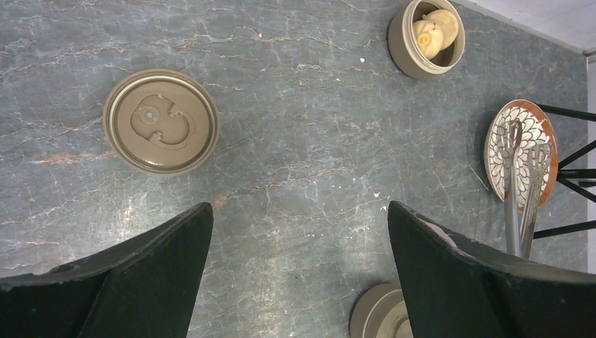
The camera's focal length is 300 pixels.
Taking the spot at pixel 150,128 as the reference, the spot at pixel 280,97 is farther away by seven centimetres.
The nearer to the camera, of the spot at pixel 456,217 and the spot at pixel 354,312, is the spot at pixel 354,312.
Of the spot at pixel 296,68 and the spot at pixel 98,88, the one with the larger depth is the spot at pixel 296,68.
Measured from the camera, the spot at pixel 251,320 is thirty-eight centimetres away.
